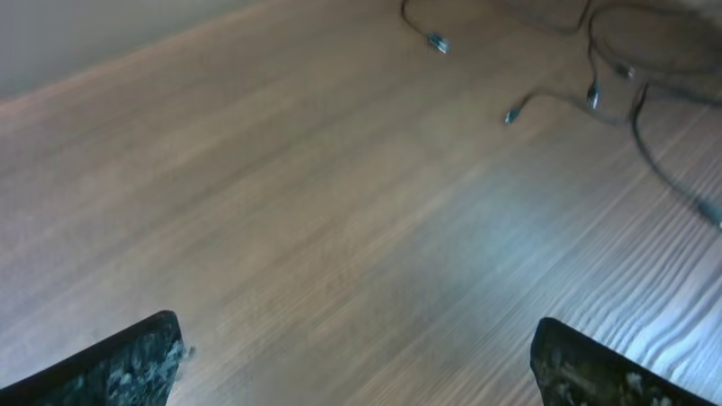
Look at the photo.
measured depth of the spot at (292, 238): 363mm
deeper of the spot at (570, 41) and the spot at (372, 360): the spot at (570, 41)
closer to camera (the spot at (71, 326) vs the spot at (230, 129)): the spot at (71, 326)
